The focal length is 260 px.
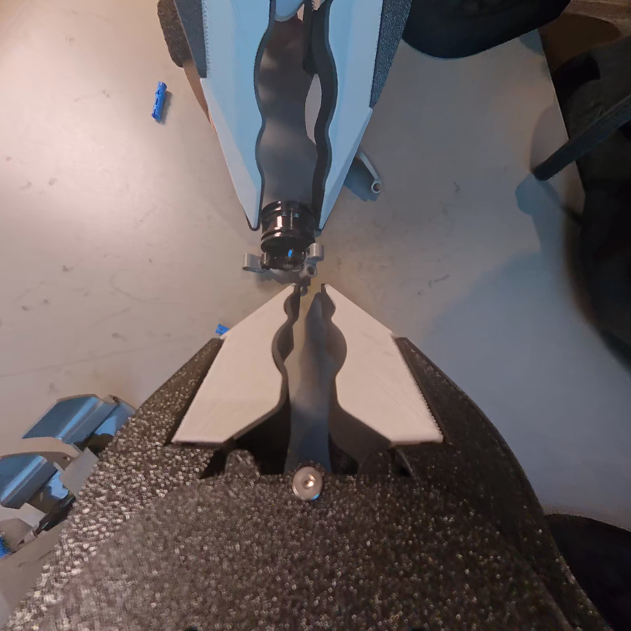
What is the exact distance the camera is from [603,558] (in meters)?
0.137

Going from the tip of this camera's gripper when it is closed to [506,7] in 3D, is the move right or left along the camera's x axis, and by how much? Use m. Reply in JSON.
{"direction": "right", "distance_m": 0.146}

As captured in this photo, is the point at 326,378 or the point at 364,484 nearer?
the point at 364,484

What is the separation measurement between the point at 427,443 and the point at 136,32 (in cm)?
29.0

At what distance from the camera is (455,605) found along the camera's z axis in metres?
0.038

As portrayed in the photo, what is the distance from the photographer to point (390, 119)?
0.630ft

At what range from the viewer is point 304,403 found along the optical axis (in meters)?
0.149

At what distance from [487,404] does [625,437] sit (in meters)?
0.096

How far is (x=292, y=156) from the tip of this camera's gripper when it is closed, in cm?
9.6

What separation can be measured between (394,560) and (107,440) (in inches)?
5.66

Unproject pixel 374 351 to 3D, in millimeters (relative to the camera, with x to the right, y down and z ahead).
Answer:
(20, 12, 90)

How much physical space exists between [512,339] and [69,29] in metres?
0.352

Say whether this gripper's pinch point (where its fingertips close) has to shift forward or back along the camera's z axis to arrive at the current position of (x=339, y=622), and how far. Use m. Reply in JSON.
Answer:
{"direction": "back", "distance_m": 0.116}

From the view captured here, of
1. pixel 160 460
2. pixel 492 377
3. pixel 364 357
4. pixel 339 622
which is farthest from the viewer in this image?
pixel 492 377

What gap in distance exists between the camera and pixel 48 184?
153 mm

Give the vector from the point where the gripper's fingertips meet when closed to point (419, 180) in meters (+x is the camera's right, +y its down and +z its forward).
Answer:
(0.073, -0.080, 0.033)

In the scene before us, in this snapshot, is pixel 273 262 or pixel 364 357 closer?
pixel 364 357

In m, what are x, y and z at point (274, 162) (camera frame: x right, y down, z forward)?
(-0.027, -0.101, 0.174)

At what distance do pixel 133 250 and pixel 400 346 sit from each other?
155 millimetres

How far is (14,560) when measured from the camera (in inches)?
3.49

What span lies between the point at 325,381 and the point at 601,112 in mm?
265

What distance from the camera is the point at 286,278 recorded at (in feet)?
0.529

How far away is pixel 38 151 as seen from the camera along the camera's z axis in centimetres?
15.6

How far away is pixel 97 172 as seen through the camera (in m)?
0.158

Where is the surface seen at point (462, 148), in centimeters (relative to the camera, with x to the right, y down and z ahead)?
(10.8, -12.4, 19.5)

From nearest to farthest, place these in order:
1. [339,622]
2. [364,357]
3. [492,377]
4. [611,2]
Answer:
1. [339,622]
2. [364,357]
3. [492,377]
4. [611,2]
